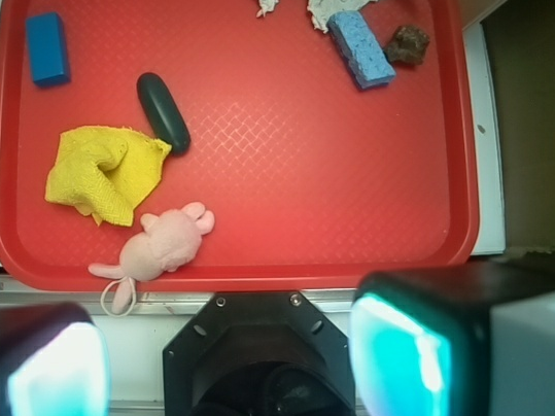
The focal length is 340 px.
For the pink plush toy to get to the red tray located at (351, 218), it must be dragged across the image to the right.
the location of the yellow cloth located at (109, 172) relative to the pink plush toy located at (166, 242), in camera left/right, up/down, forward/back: 5.1 cm left, 5.6 cm up and 1.8 cm forward
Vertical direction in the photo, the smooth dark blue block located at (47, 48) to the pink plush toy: down.
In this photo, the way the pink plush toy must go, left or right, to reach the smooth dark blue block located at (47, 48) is left.
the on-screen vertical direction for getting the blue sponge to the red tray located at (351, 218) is down
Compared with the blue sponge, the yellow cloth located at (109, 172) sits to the left in the photo.
